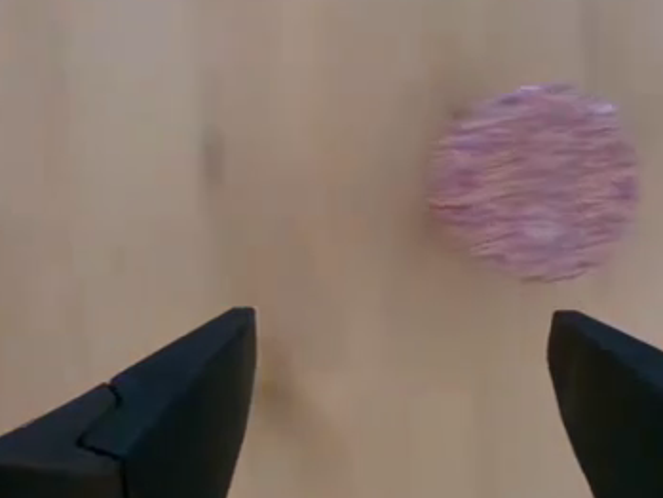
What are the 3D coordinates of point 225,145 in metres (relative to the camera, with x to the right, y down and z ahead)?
(-0.038, -0.037, 0.219)

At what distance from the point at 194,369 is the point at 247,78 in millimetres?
157

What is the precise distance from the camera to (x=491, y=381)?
23.7 centimetres

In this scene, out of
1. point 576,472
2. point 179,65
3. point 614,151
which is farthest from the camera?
point 576,472

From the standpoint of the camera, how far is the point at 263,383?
0.754 ft

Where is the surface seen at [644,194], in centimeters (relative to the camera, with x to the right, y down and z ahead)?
(12.1, -2.1, 23.3)

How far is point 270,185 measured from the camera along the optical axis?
0.221 meters

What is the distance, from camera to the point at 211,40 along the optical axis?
214 mm

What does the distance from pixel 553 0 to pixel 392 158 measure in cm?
8.4

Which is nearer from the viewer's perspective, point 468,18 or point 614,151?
point 614,151

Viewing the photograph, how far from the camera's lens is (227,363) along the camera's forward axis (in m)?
0.088

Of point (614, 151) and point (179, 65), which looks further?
point (179, 65)

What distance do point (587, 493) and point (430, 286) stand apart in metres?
0.107

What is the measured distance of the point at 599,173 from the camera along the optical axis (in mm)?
188

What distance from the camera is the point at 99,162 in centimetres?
21.6

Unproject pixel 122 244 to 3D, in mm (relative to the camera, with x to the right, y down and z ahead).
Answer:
(-74, -2, 220)

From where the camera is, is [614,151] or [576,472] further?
[576,472]

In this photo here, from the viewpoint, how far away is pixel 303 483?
0.235 meters

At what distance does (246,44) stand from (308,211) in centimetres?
6.3

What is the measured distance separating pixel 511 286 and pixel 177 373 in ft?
0.584

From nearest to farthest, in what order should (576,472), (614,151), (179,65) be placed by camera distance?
(614,151)
(179,65)
(576,472)

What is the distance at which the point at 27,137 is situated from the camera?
0.213m

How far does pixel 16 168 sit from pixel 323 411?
0.460ft
